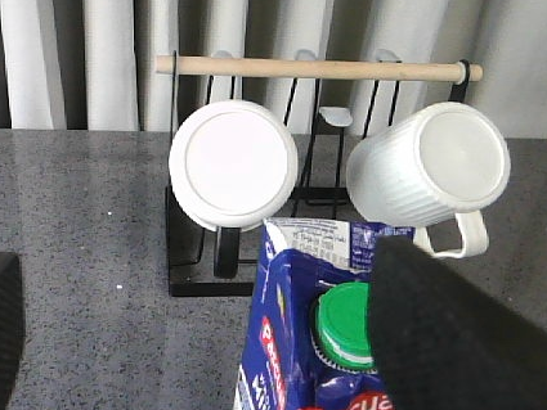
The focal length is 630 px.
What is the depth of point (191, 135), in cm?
42.0
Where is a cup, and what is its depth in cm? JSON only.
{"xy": [438, 166], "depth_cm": 41.9}
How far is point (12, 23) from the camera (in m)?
0.633
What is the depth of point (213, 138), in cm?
41.9
